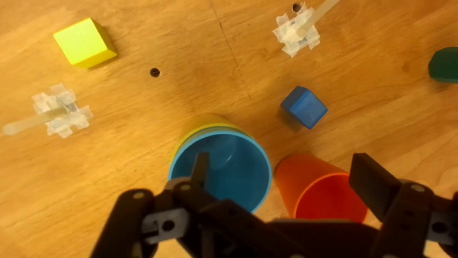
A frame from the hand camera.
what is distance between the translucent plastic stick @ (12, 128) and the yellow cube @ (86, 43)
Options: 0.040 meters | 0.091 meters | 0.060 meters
0.091 meters
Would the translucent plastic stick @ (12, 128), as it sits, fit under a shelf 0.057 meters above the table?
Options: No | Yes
No
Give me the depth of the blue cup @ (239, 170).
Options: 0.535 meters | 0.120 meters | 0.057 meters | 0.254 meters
0.254 meters
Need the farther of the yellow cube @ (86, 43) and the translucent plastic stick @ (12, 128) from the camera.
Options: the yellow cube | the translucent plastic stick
the yellow cube
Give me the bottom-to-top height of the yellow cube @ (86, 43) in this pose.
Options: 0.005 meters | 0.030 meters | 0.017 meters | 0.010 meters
0.030 meters
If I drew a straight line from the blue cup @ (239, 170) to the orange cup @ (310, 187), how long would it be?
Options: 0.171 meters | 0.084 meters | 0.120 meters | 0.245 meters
0.120 meters
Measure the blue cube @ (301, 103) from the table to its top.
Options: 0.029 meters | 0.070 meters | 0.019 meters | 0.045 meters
0.029 meters
